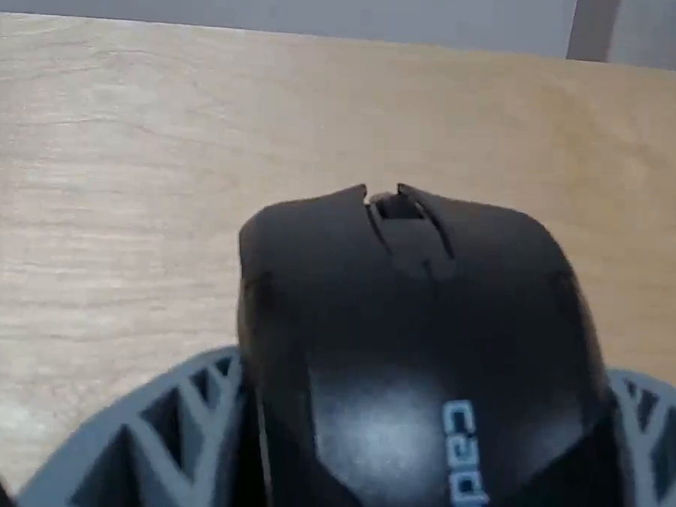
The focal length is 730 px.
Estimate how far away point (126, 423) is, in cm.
9.2
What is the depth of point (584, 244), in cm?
20.9
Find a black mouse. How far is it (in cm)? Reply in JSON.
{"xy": [415, 333], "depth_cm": 10.1}
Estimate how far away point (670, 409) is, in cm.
10.1
